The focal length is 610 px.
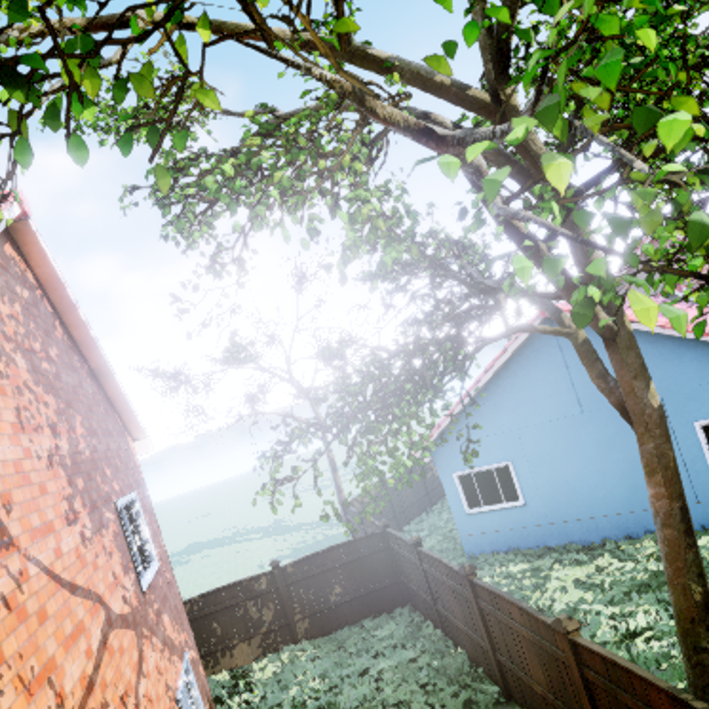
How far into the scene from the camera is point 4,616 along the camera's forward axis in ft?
13.2

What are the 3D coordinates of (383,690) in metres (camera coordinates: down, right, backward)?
(7.33, 0.59, -12.89)

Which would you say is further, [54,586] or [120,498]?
[120,498]

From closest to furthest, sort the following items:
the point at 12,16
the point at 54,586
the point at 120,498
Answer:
the point at 12,16, the point at 54,586, the point at 120,498

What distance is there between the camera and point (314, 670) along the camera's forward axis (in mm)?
14698

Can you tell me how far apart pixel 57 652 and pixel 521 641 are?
7.63 meters

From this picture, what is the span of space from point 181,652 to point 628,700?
685cm

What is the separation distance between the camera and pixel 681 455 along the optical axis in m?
16.7

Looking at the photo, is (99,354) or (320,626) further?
(320,626)

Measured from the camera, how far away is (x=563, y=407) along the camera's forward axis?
18.1 meters

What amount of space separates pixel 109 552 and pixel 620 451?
14536 mm

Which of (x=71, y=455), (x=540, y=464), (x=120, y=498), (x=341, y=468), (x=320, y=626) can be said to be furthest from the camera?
(x=341, y=468)

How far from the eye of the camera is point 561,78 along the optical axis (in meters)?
1.81

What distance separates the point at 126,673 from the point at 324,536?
25.2 meters

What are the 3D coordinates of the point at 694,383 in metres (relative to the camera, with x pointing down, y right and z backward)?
(0.80, 8.72, -16.41)

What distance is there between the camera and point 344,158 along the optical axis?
623 centimetres

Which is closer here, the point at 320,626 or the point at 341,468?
the point at 320,626

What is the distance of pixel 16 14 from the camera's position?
101 inches

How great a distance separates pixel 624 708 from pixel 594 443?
1117cm

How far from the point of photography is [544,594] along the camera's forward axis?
49.9 ft

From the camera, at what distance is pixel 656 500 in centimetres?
890

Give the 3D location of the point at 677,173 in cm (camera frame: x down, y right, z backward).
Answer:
(-109, 196, -394)

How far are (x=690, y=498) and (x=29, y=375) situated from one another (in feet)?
54.3
